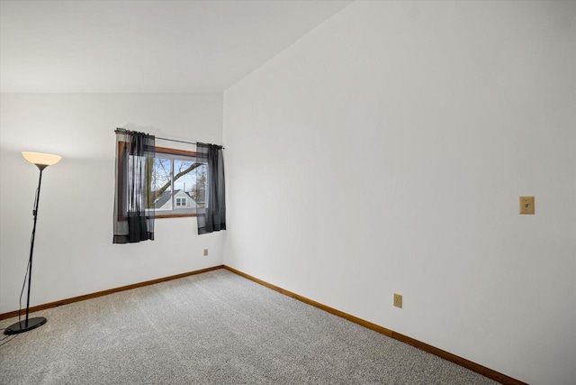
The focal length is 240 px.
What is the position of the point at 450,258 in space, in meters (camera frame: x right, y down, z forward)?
(1.22, 0.49, 1.83)

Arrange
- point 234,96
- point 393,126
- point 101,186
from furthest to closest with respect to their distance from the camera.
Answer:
point 234,96 > point 101,186 > point 393,126

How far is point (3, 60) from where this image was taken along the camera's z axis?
1974 millimetres

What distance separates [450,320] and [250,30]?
10.7ft

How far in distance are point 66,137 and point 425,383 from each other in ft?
13.5

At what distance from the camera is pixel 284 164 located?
3146mm

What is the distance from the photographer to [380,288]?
2227mm

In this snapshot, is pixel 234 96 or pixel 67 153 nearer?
pixel 67 153

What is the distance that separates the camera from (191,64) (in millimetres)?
2992

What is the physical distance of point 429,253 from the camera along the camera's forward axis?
1937mm

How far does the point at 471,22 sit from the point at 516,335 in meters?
2.15

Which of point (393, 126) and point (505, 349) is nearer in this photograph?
point (505, 349)

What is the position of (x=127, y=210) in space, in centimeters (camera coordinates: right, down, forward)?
(-205, 23, 311)

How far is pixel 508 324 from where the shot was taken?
159 centimetres

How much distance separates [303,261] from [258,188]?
1.24 meters

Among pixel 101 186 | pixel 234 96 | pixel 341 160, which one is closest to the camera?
pixel 341 160

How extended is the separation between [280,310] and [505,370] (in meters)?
1.85

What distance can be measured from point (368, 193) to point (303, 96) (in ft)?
4.70

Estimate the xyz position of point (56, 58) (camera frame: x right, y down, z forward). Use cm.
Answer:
(-203, -118, 214)

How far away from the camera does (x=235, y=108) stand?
3969 millimetres

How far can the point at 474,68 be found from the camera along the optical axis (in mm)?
1732

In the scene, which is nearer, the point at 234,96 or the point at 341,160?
the point at 341,160

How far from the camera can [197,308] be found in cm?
269
